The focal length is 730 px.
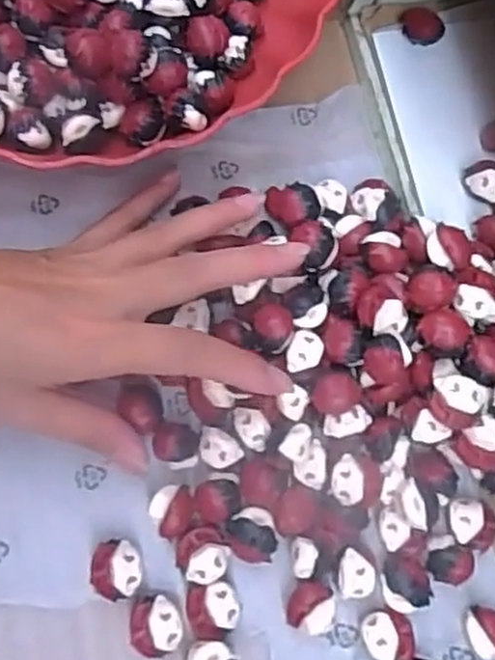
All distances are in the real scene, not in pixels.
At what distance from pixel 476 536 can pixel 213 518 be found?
0.339ft

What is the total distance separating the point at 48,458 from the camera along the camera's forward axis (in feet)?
1.014

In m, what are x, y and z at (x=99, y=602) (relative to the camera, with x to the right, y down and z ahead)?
(-0.058, 0.103, 0.306)

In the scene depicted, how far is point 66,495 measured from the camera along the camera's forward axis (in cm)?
30.9

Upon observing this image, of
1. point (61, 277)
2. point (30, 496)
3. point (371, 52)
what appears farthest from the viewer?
point (371, 52)

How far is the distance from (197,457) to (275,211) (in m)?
0.106

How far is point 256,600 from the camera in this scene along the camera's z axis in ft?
1.030

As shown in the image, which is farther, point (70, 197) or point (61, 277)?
point (70, 197)

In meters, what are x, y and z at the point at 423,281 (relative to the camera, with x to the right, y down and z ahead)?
(0.068, -0.021, 0.295)

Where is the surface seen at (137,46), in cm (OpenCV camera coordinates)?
(-4.4, -11.4, 27.8)

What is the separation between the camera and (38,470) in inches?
12.14

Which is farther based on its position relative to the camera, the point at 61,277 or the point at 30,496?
the point at 30,496

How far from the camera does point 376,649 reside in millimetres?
305

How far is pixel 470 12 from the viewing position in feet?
1.131

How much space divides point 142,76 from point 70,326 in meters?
0.111

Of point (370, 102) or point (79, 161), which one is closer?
point (79, 161)

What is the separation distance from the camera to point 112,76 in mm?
296

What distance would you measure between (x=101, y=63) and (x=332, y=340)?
148mm

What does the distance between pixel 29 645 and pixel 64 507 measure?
5.0 cm

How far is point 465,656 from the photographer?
32.4 cm

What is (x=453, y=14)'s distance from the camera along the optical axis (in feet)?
1.134

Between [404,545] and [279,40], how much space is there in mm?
224

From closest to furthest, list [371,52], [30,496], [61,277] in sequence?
[61,277], [30,496], [371,52]
